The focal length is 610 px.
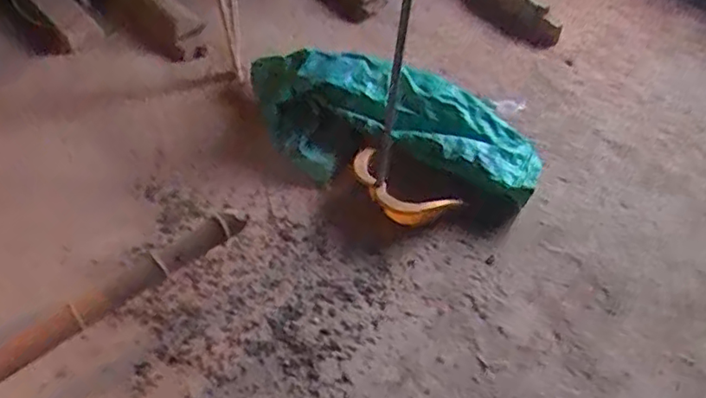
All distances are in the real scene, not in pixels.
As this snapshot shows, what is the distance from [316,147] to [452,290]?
1.589 feet

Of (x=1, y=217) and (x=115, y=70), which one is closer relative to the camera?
(x=1, y=217)

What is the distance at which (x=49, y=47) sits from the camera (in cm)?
177.8

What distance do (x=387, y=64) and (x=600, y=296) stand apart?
2.263 feet

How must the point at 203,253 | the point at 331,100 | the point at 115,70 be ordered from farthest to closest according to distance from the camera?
1. the point at 115,70
2. the point at 331,100
3. the point at 203,253

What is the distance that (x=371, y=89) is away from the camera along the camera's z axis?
4.690 feet

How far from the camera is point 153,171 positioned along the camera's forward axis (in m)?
1.48

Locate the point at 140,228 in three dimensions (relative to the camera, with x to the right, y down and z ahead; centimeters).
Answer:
(-48.3, 6.8, 139.1)

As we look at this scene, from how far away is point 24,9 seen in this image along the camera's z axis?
72.31 inches

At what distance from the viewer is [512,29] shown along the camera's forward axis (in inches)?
59.34

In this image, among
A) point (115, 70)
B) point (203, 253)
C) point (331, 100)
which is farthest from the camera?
point (115, 70)

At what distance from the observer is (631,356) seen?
3.978 ft

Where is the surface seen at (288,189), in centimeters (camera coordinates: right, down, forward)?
(-15.9, -2.2, 150.9)

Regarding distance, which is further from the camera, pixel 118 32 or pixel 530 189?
pixel 118 32

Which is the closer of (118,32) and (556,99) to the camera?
(556,99)

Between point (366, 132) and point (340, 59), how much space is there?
0.614 ft

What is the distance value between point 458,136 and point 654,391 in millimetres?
654

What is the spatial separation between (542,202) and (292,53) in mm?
741

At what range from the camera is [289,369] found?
1.19 meters

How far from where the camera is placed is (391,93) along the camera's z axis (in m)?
1.42

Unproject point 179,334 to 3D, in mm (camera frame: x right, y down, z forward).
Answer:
(-350, 273, 1232)

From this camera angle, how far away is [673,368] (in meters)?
1.19

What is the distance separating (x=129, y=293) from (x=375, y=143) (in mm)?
650
